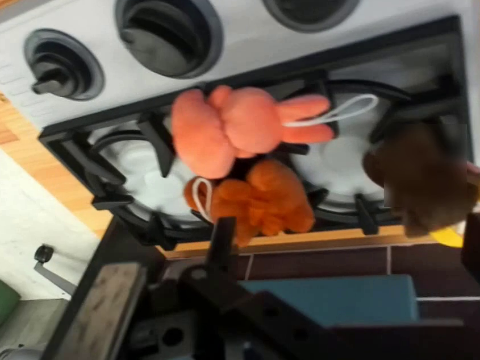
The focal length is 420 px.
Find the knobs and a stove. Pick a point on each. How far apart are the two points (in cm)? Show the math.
Knobs: pixel (163, 33), depth ≈ 20.4 cm
Stove: pixel (239, 36), depth ≈ 21.5 cm
Difference in the image plane ≈ 3.6 cm
Depth difference = 21.5 − 20.4 = 1.1 cm
Total distance = √(difference in the image plane² + depth difference²) = √(3.6² + 1.1²) = 3.8 cm
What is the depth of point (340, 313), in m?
0.302
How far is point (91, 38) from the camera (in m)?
0.234
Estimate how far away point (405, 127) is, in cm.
21.9
